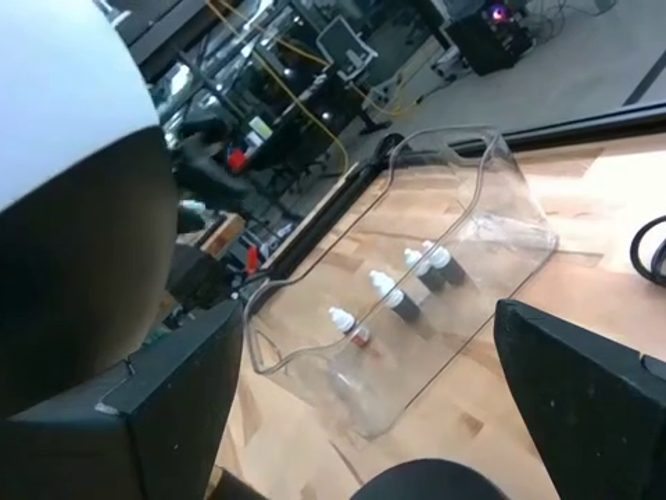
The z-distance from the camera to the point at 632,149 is 367 millimetres.
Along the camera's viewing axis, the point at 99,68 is 121 millimetres out.
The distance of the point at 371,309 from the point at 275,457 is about 177 millimetres.
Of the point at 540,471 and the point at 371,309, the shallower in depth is the point at 540,471.
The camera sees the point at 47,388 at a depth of 115 millimetres.
